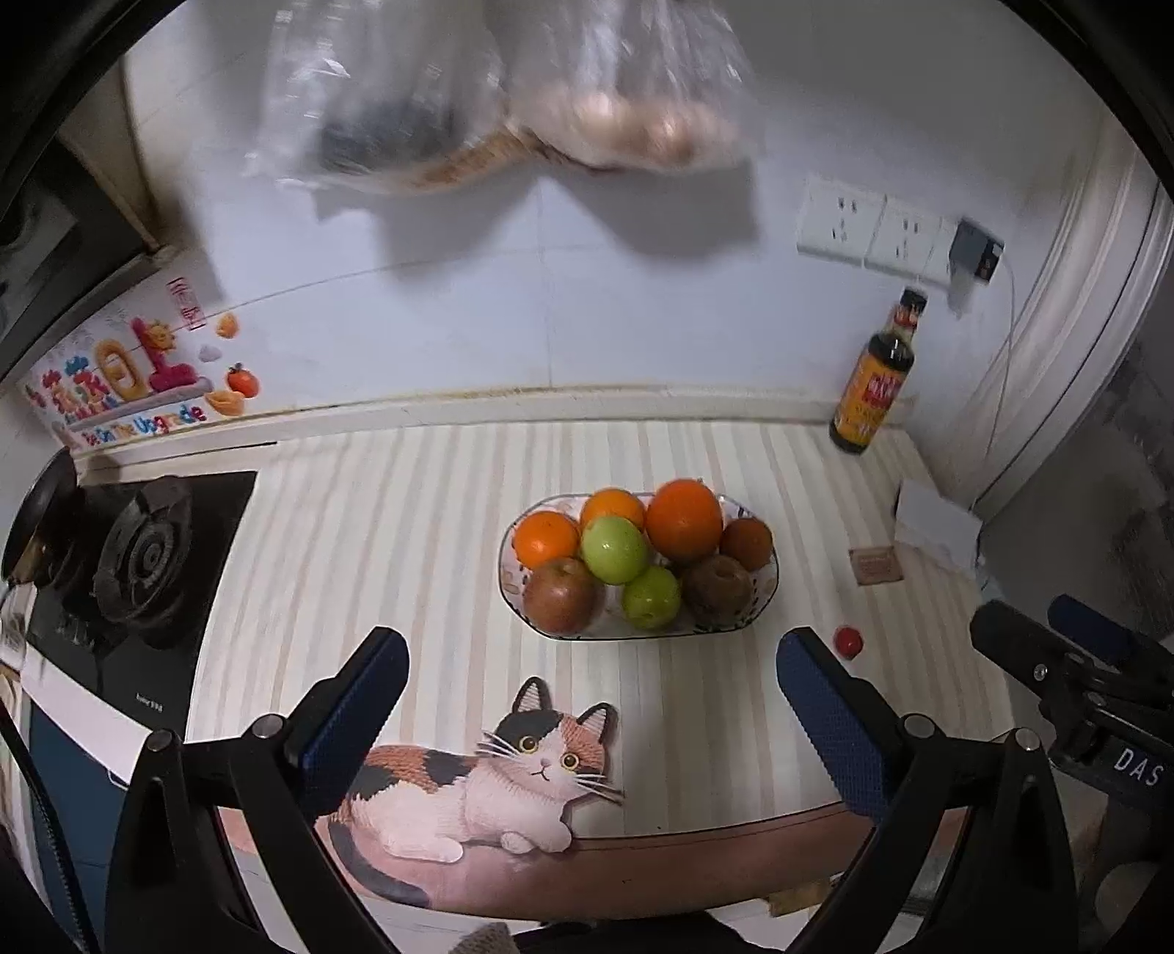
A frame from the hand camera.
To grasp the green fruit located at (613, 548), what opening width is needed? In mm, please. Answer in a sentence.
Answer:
My estimate is 61 millimeters.
